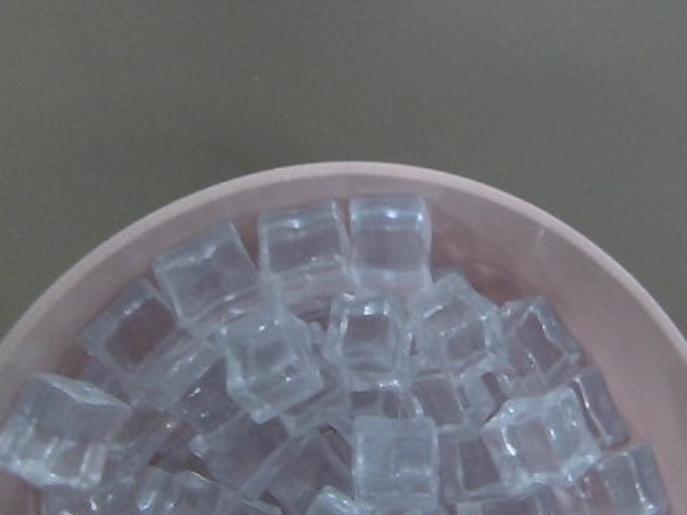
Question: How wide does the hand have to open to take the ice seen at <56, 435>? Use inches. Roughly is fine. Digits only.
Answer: 1

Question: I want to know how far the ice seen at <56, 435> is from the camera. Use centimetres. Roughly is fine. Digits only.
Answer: 18

